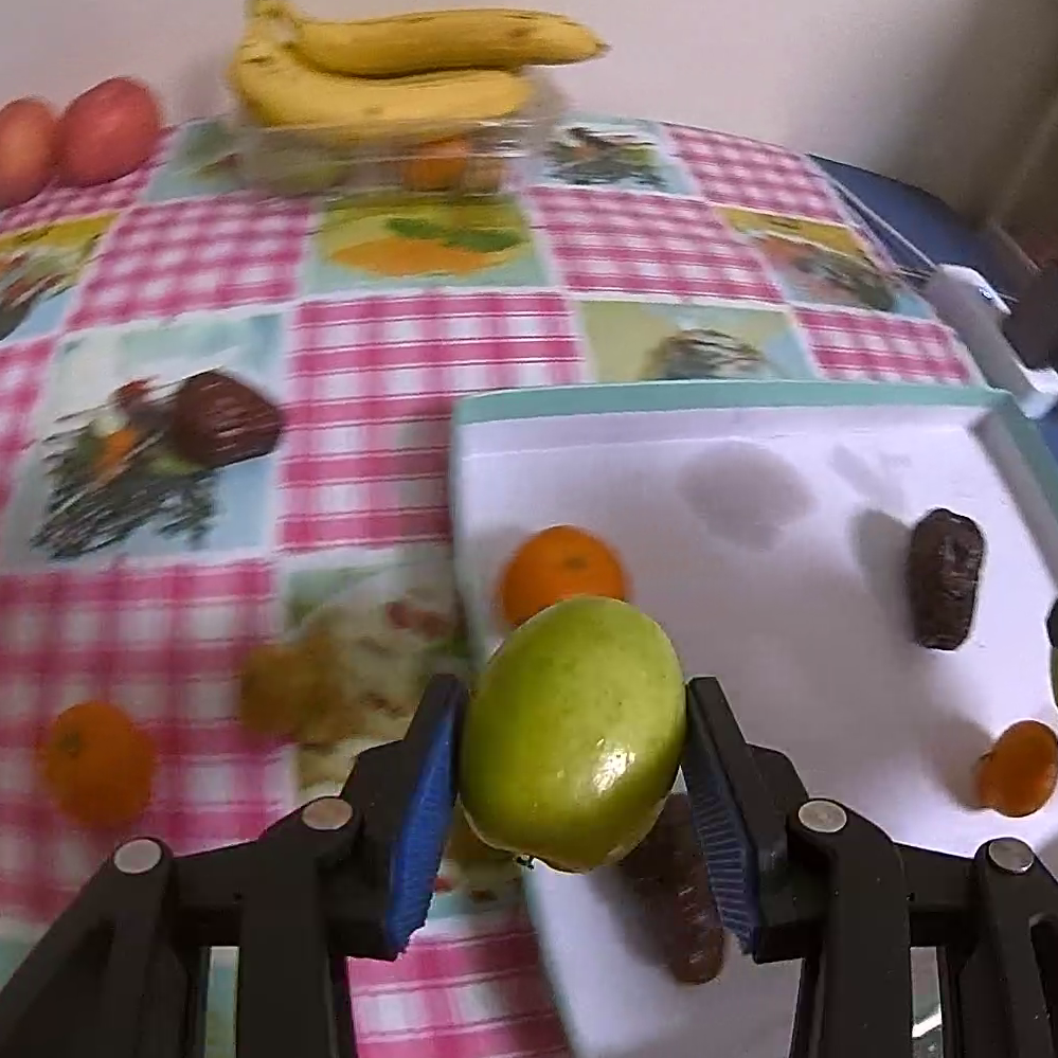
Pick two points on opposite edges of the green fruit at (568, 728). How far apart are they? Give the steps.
Real size ~ 3.5 cm
Edges: (473, 696), (678, 765)
Size in the image = sqrt((678 - 473)**2 + (765 - 696)**2) = 216 px
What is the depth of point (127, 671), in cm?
16.8
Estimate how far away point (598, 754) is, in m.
0.091
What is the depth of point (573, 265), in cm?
29.8
